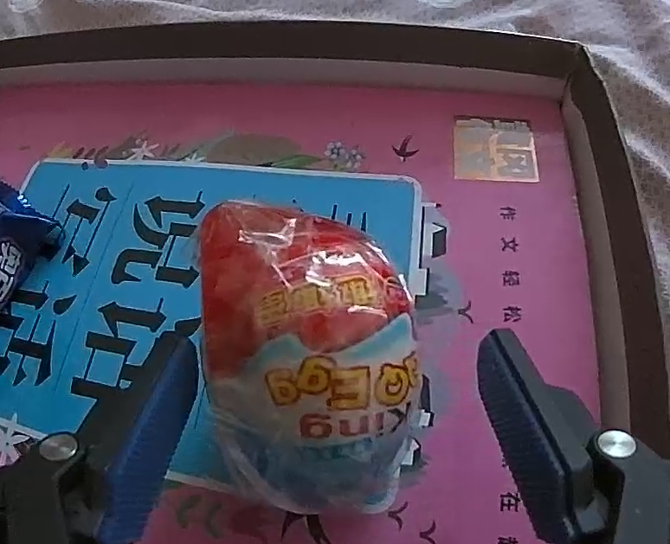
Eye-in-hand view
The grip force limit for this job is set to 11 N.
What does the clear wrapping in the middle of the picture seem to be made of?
Thin, shiny plastic
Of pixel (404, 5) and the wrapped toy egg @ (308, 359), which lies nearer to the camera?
the wrapped toy egg @ (308, 359)
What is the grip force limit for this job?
11 N
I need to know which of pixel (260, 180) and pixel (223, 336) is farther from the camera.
pixel (260, 180)
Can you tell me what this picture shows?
A gripper's two dark fingers are on either side of a plastic-wrapped toy egg lying on a pink and blue printed surface with Chinese characters, inside a dark-rimmed box or tray.
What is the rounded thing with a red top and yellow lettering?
A wrapped toy egg
